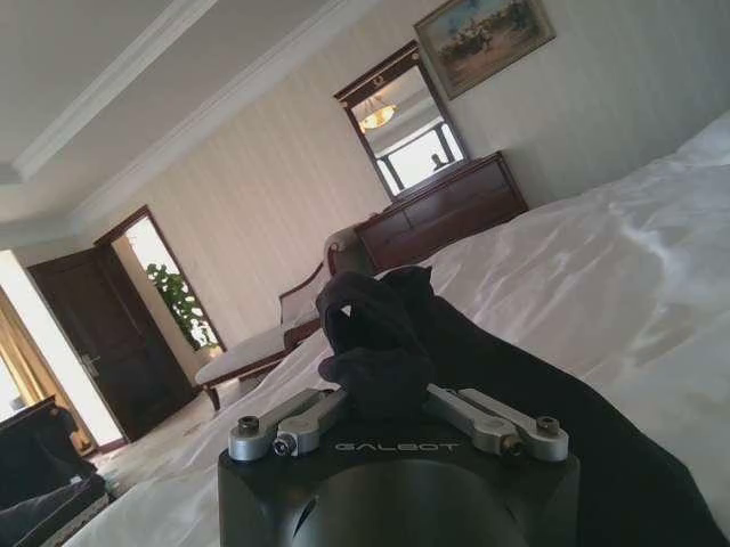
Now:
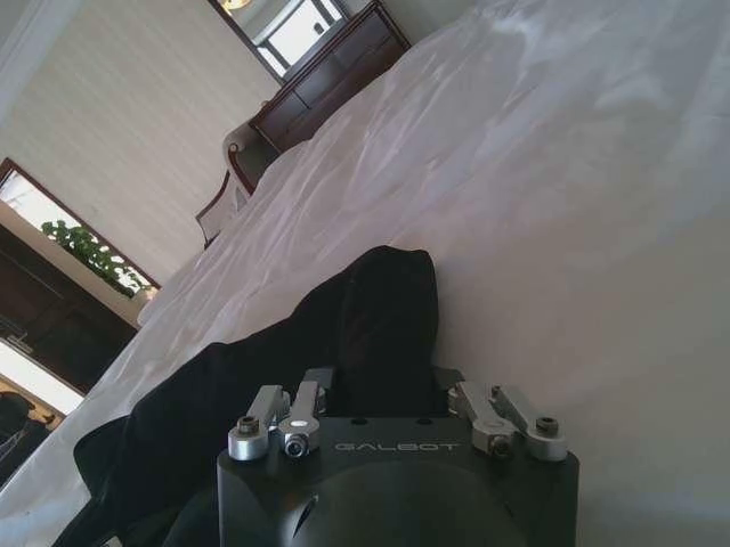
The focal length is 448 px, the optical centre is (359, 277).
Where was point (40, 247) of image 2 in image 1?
[139, 284]
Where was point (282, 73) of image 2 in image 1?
[395, 191]
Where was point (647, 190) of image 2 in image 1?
out of view
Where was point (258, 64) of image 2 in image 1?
[375, 177]
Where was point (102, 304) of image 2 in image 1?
[169, 349]
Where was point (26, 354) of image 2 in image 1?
[91, 376]
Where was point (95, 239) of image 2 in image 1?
[185, 289]
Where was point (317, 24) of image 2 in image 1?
[435, 155]
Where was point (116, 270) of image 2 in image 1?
[192, 321]
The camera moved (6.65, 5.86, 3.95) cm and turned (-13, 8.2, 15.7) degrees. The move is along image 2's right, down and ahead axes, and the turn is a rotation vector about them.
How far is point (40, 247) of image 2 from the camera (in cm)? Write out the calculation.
In image 1: (139, 284)
Lens distortion: small
Without the rotation = (139, 284) rotated by (13, -8.2, -15.7) degrees = (48, 253)
Disparity in x = 48 - 40 = 8 px, too small to triangulate
Depth ~ 442.3 cm
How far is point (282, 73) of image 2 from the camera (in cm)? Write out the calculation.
In image 1: (395, 191)
Lens distortion: small
Without the rotation = (395, 191) rotated by (13, -8.2, -15.7) degrees = (290, 81)
Disparity in x = 290 - 282 = 8 px, too small to triangulate
Depth ~ 322.5 cm
